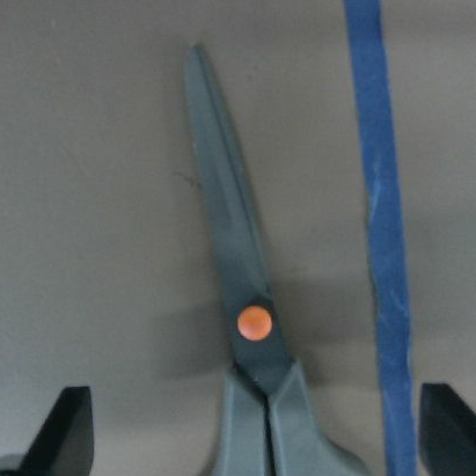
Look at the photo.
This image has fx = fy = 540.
The distance from the fingertips to the scissors at (272, 441) is 2 cm.
